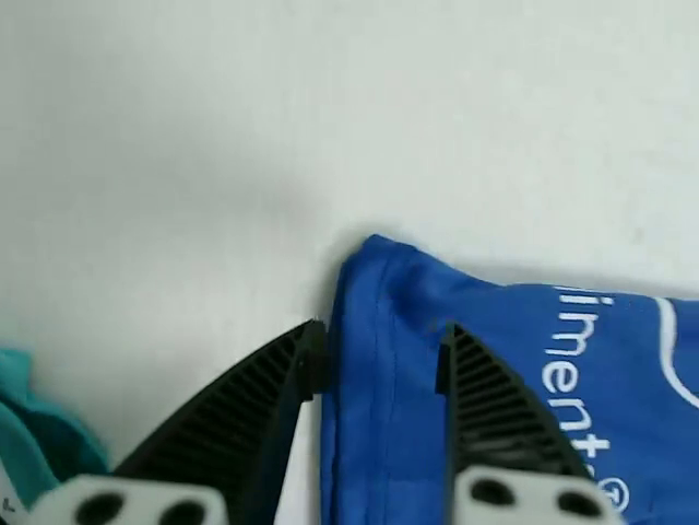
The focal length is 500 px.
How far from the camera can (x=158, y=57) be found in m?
0.157

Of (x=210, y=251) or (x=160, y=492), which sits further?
(x=210, y=251)

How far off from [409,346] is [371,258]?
0.105 feet

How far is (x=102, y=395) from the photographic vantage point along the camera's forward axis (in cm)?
18.2

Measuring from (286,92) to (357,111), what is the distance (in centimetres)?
2.3

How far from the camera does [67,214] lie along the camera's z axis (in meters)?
0.168

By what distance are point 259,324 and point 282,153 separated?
0.195 feet

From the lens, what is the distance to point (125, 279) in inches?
6.79

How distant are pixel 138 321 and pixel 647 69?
0.185m

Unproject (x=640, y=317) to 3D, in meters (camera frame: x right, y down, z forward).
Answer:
(0.098, 0.020, 0.163)

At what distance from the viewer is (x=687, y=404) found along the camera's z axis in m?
0.167

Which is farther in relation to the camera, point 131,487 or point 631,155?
point 631,155

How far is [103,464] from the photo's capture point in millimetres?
184

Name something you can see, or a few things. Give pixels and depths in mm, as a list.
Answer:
- teal garment [28,436]: 167 mm

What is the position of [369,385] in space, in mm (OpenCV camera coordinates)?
(10, 43, 164)

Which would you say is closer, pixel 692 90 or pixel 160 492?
pixel 160 492

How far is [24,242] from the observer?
170mm

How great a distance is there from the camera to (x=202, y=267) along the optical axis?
171 mm
